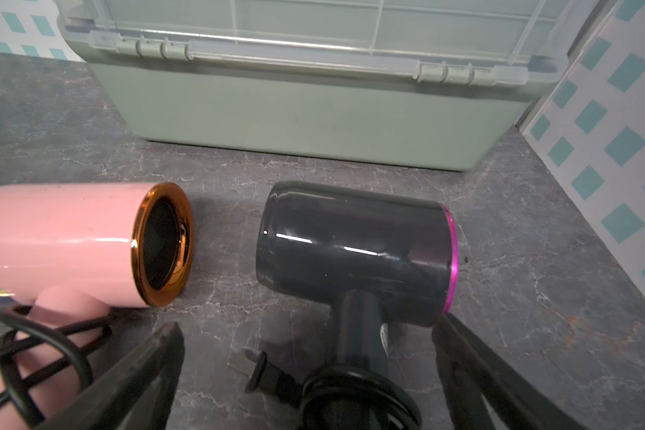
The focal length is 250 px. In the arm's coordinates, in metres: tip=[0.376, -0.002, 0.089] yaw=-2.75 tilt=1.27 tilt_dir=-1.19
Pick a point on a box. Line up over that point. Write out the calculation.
Box: at (299, 108)
Spot straight below the gripper: (300, 385)
Gap right in the picture ≈ -0.005 m
Gap up in the picture ≈ 0.197 m
Picture right, in the arm's axes = (cos(yaw), sin(yaw)) = (cos(-2.75), sin(-2.75)) = (-0.924, -0.382)
Picture up, in the arm's axes = (-sin(yaw), cos(yaw)) = (0.382, -0.924)
Move = gap right × picture right + gap up × picture up = -0.005 × (-0.924, -0.382) + 0.197 × (0.382, -0.924) = (0.080, -0.180) m
New position = tip + move = (0.376, -0.002) + (0.080, -0.180) = (0.456, -0.182) m
Length of the move = √(0.080² + (-0.180)²) = 0.197 m
Lined up to begin with (within 0.02 m)? 0.197 ≥ 0.02, so no
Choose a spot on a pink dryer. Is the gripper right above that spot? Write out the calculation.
Pink dryer: at (46, 241)
Spot straight below the gripper: (300, 385)
Gap right in the picture ≈ -0.144 m
Gap up in the picture ≈ 0.051 m
Picture right, in the arm's axes = (cos(yaw), sin(yaw)) = (cos(-2.75), sin(-2.75)) = (-0.924, -0.382)
Picture up, in the arm's axes = (-sin(yaw), cos(yaw)) = (0.382, -0.924)
Move = gap right × picture right + gap up × picture up = -0.144 × (-0.924, -0.382) + 0.051 × (0.382, -0.924) = (0.153, 0.008) m
New position = tip + move = (0.376, -0.002) + (0.153, 0.008) = (0.529, 0.006) m
Length of the move = √(0.153² + 0.008²) = 0.153 m
Lined up (within 0.02 m)? 0.153 ≥ 0.02, so no
